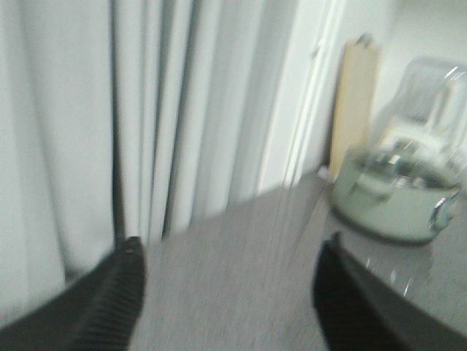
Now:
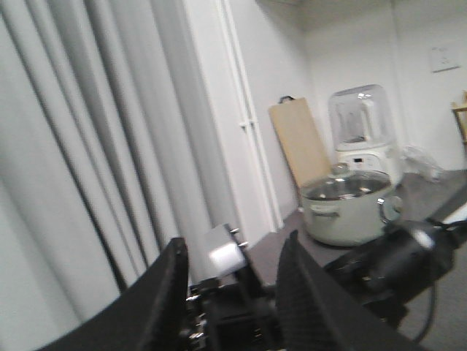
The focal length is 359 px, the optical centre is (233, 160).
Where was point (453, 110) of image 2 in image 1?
out of view
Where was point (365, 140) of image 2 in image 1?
[425, 123]
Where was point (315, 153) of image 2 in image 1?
[361, 116]
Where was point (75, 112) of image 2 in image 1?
out of view
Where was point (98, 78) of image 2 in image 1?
out of view
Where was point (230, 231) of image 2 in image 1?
moved
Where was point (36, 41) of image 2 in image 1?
out of view
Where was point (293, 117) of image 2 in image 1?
[361, 65]
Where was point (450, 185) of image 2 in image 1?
out of view
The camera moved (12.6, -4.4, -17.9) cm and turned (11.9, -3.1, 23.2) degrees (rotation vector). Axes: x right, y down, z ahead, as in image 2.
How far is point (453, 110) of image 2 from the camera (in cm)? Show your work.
Same point in image 1: out of view, so can't triangulate
Depth ≈ 103.2 cm
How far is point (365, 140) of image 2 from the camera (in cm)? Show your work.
Same point in image 1: (425, 123)
Lens distortion: small
With the camera's turn undone = (425, 123) rotated by (-11.9, 3.1, -23.2) degrees = (430, 118)
Disparity in x = 430 - 365 = 65 px
Pixels from centre = 430 - 233 = 197 px
Depth = (focal length * move right - pixels from centre * move ahead) / disparity = (359 * 12.6 - 197 * (-17.9)) / 65 = (4523.4 - (-3526.3)) / 65 = 8049.7 / 65 = 123.8 cm
